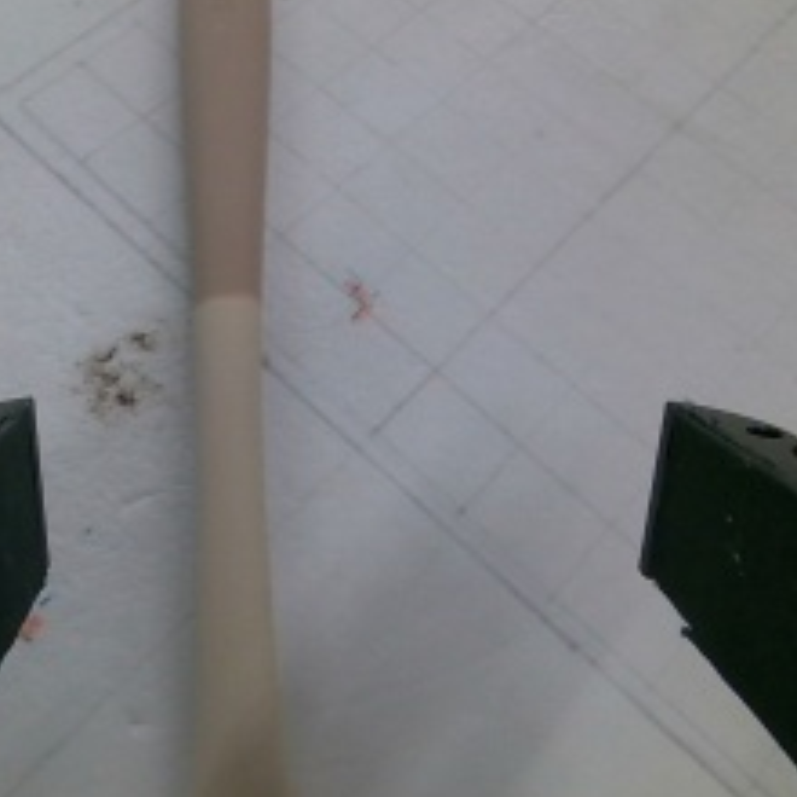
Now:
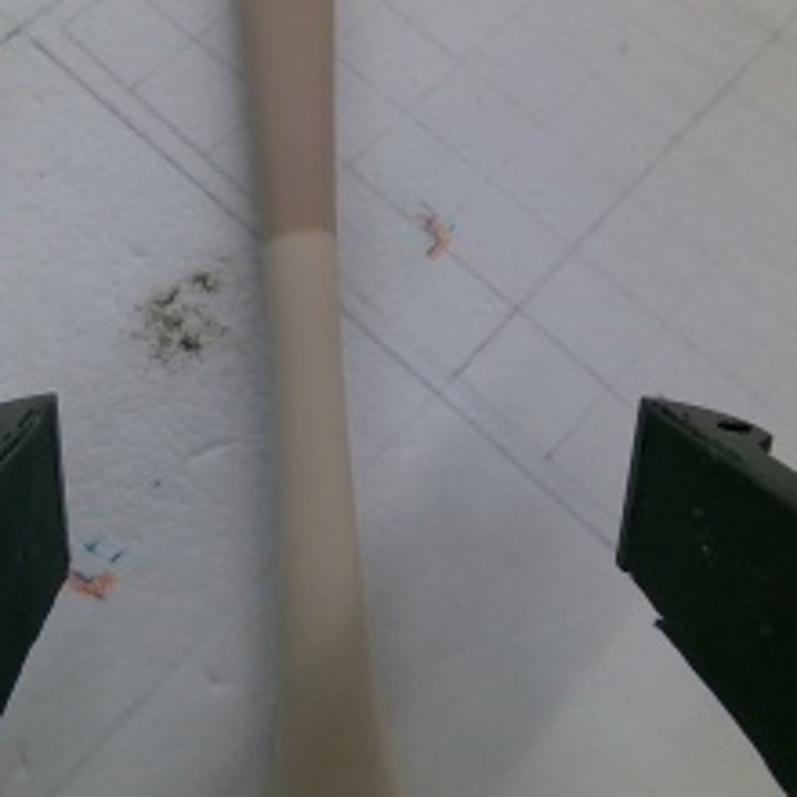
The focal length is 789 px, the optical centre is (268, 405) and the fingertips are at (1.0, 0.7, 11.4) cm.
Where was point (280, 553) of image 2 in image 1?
[199, 599]
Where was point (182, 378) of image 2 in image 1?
[116, 431]
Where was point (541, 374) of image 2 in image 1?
[457, 432]
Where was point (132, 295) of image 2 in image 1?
[73, 352]
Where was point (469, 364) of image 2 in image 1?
[388, 421]
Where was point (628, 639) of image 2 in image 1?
[542, 687]
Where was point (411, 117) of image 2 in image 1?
[342, 192]
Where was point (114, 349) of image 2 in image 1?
[53, 403]
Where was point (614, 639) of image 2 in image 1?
[525, 686]
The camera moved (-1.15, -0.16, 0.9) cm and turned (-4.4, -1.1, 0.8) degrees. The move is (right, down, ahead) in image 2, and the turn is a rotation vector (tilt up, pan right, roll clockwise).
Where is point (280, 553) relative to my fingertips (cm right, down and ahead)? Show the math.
Same point in image 1: (199, 599)
Lens distortion: small
With the camera's turn undone = (199, 599) rotated by (4.4, 1.1, -0.8) degrees = (217, 536)
Parallax in x = 217 - 280 = -63 px
Pixels from centre = 217 - 268 = -51 px
Depth = (focal length * move right - pixels from centre * move ahead) / parallax = (789 * (-1.15) - (-51) * 0.9) / (-63) = (-907.35 - (-45.9)) / (-63) = -861.45 / (-63) = 13.7 cm
Right of the camera = (x - centre x) * depth / focal length = (280 - 268) * 13.7 / 789 = 0.2 cm
Down from the camera = (y - centre y) * depth / focal length = (553 - 405) * 13.7 / 789 = 2.6 cm
From the fingertips = (right, down, depth) - fingertips = (0.2, 2.6, 13.7) - (1.0, 0.7, 11.4) = (-0.8, 1.9, 2.3) cm
Would closing now pinch that exact spot? no
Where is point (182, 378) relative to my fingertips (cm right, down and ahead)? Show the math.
Same point in image 1: (116, 431)
Lens distortion: small
With the camera's turn undone = (116, 431) rotated by (4.4, 1.1, -0.8) degrees = (132, 372)
Parallax in x = 132 - 182 = -50 px
Pixels from centre = 132 - 268 = -136 px
Depth = (focal length * move right - pixels from centre * move ahead) / parallax = (789 * (-1.15) - (-136) * 0.9) / (-50) = (-907.35 - (-122.4)) / (-50) = -784.95 / (-50) = 15.7 cm
Right of the camera = (x - centre x) * depth / focal length = (182 - 268) * 15.7 / 789 = -1.7 cm
Down from the camera = (y - centre y) * depth / focal length = (378 - 405) * 15.7 / 789 = -0.5 cm
From the fingertips = (right, down, depth) - fingertips = (-1.7, -0.5, 15.7) - (1.0, 0.7, 11.4) = (-2.7, -1.2, 4.3) cm
Would closing now pinch that exact spot? no
